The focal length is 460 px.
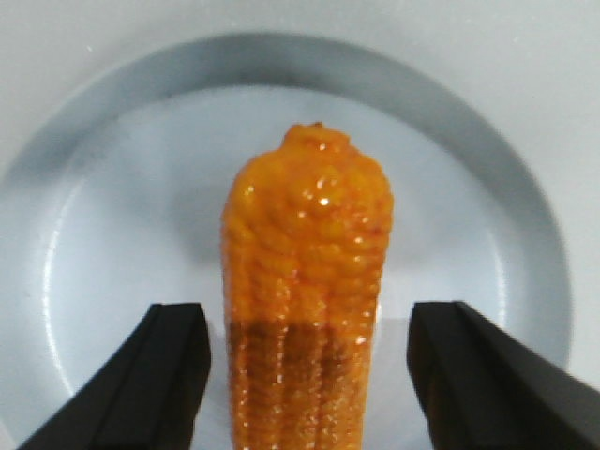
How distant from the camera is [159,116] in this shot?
13.8cm

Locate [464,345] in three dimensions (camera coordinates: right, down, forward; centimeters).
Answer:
(3.4, 2.7, 9.5)

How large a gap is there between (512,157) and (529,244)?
0.028 metres

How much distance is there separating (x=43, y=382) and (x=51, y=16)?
0.391 feet

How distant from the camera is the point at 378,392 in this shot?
0.516ft

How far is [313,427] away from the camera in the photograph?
0.122 meters

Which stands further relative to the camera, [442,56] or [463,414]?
[442,56]

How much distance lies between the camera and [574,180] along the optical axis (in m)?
0.139

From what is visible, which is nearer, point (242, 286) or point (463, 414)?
point (463, 414)

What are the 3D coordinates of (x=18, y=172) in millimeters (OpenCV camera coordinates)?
(-84, -13, 140)

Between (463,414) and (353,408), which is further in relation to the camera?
(353,408)

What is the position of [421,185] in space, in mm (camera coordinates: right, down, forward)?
(38, -9, 140)

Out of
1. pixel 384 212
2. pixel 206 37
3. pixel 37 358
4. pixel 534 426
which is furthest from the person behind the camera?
pixel 37 358

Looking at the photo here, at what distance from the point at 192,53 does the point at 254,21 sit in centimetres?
2.0

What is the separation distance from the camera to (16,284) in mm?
153

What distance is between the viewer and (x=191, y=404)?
96mm

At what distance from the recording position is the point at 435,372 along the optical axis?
0.306 ft

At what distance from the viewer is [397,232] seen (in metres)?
0.144

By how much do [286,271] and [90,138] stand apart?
7.5 centimetres

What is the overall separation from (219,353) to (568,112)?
133mm

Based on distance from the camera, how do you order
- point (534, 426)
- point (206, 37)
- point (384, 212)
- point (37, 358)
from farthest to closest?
point (37, 358) > point (206, 37) > point (384, 212) > point (534, 426)

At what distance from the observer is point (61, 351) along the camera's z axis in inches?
6.37
